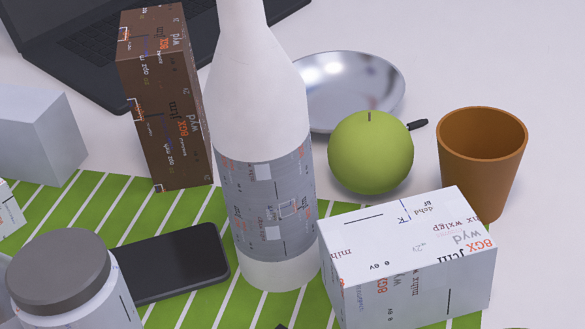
Query: Check: the jar at pixel column 69, row 284 nearer than 23 cm to camera? (yes/no)
Result: no
Query: What's the depth of the box at pixel column 407, row 262 in this frame in centimeters? Leave out the unit.
Result: 49.6
Query: Depth estimate for the bowl at pixel column 347, row 86, please. Use centimeters. Leave out the unit.
Result: 80.2
Query: What's the straight distance from the bowl at pixel column 347, row 86 over to the jar at pixel column 69, row 284 in centimeters? Leave out the unit.
Result: 47.1
